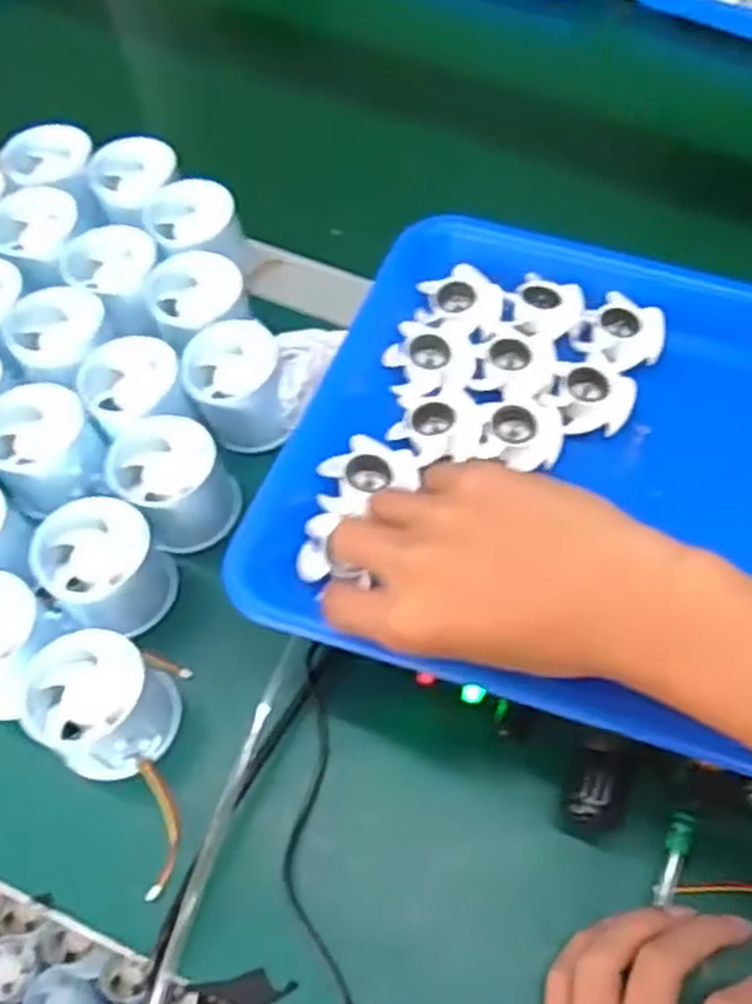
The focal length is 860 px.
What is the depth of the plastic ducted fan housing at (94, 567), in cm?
42.2
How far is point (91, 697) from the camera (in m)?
0.368
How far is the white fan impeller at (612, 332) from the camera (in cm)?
44.7
